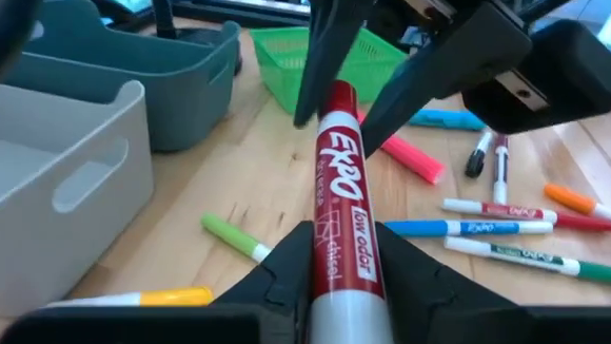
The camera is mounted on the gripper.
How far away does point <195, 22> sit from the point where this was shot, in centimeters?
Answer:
57.8 centimeters
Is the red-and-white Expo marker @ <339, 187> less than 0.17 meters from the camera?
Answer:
yes
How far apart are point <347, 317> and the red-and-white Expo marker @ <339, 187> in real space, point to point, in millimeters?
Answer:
38 millimeters
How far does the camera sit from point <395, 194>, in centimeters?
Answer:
28.6 centimeters
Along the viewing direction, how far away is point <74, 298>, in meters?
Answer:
0.196 meters
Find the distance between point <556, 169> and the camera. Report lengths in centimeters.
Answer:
33.5 centimeters
